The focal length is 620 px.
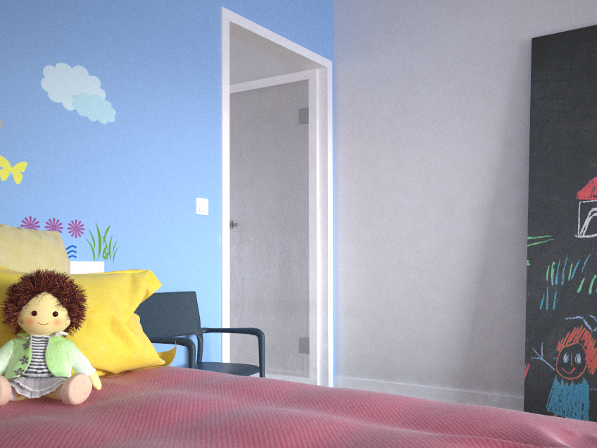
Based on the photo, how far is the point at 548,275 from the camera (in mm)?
3107

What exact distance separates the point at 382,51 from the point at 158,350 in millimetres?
2306

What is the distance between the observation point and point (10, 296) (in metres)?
1.52

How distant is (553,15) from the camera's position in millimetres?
3336

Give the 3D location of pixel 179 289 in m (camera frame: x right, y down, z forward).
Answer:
(-0.57, 0.31, 2.97)

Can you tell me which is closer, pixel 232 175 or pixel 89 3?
pixel 89 3

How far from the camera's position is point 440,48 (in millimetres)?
3717

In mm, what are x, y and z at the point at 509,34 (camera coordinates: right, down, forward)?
(1168, -1048, 3474)

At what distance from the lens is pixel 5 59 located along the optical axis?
2.36 meters

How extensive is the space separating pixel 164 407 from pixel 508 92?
9.16ft

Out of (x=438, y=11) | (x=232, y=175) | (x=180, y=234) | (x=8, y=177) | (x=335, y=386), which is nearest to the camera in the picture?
(x=8, y=177)

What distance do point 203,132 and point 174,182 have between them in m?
0.33

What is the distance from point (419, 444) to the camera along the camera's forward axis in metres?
1.04

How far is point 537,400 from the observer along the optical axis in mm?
3040

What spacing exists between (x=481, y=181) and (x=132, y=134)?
1.91 metres

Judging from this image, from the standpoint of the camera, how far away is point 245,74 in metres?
4.63

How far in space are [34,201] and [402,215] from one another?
2.14 m

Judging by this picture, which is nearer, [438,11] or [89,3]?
[89,3]

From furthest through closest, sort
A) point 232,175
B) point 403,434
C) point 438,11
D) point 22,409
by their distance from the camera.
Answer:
point 232,175 → point 438,11 → point 22,409 → point 403,434

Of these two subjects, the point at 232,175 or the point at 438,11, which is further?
the point at 232,175

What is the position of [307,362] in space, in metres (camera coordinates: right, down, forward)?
(0.06, 0.90, 4.01)

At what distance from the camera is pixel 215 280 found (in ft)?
10.4

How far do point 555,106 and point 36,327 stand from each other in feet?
9.00
